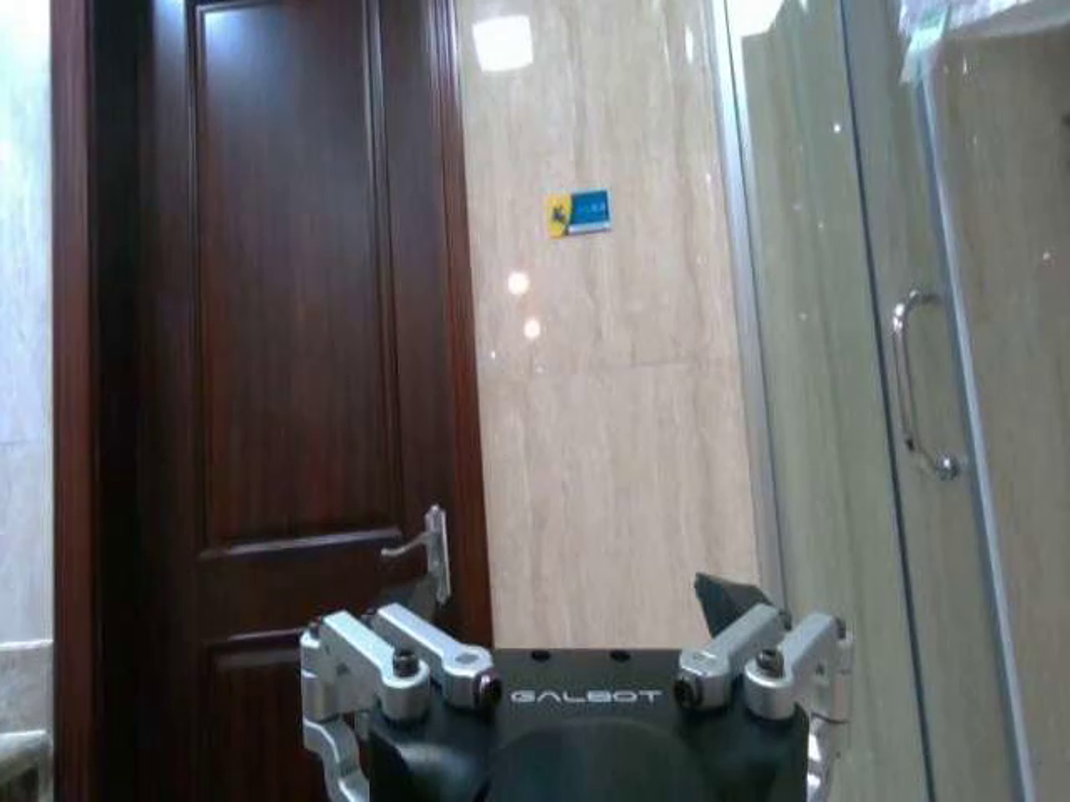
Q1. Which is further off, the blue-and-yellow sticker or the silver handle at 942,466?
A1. blue-and-yellow sticker

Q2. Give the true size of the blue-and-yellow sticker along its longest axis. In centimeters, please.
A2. 12.0

